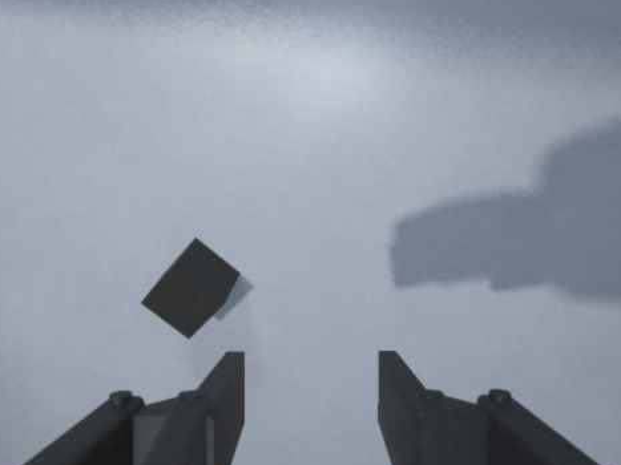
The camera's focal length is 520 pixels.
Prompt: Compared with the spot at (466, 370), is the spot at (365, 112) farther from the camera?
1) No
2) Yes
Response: 1

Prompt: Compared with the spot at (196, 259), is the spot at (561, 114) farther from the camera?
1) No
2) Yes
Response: 1

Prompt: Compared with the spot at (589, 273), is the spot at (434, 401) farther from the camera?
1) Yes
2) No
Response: 2

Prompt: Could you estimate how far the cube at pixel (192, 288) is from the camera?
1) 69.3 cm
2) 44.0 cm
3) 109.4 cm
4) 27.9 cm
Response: 4

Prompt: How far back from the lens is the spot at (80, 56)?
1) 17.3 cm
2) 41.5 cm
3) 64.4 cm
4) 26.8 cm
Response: 4

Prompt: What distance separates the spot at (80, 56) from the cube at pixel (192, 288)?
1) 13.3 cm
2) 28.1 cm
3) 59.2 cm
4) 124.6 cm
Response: 1

